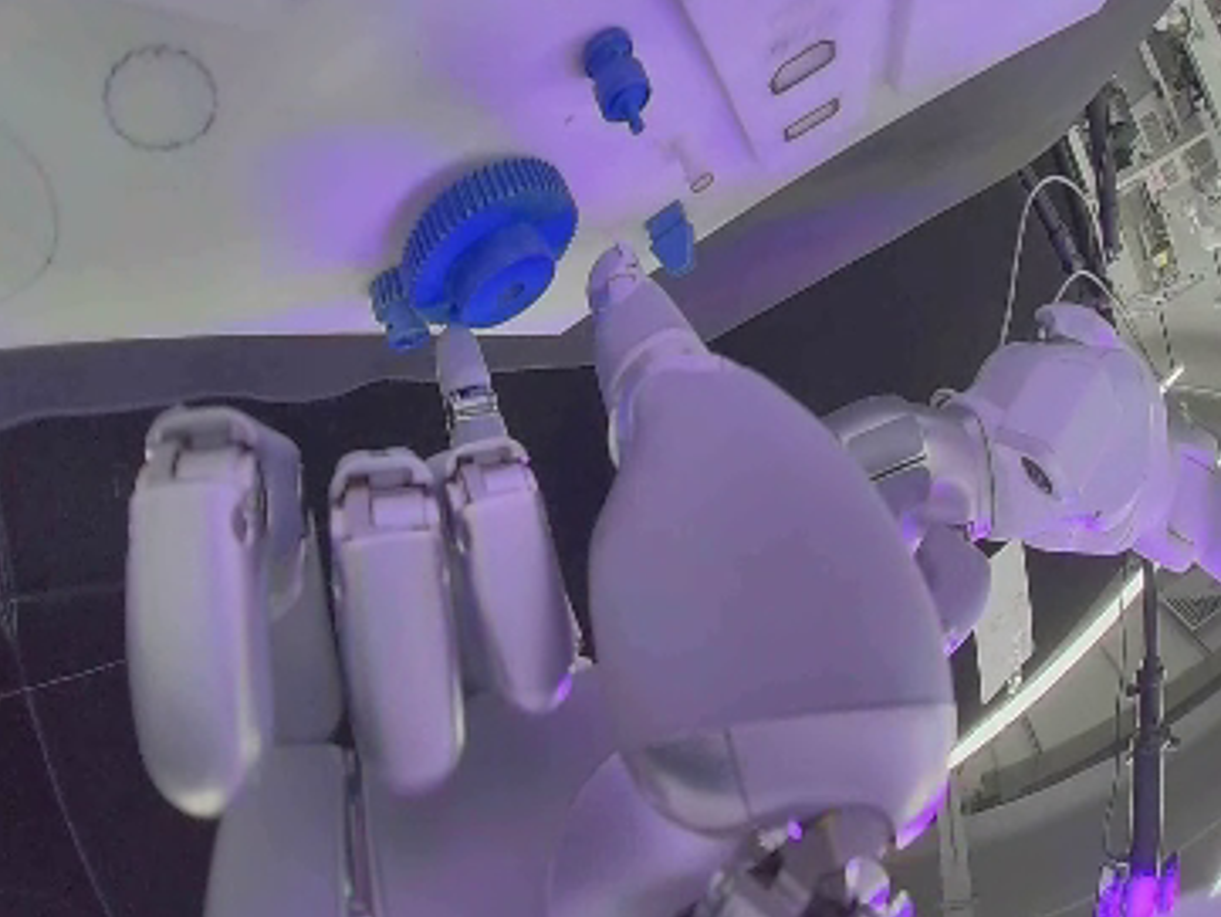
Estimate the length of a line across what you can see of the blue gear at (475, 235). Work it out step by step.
True size ~ 4.3 cm
Edges: (424, 210), (551, 274)
Size in pixels = sqrt((551 - 424)**2 + (274 - 210)**2) = 142 px
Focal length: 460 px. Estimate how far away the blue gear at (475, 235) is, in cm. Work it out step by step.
Depth = focal length * true size / size in pixels = 460 * 4.3 / 142 = 13.9 cm
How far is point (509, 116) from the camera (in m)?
0.11
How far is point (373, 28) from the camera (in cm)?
7.2
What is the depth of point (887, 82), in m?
0.15
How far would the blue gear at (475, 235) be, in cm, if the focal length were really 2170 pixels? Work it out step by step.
Depth = focal length * true size / size in pixels = 2170 * 4.3 / 142 = 65.7 cm
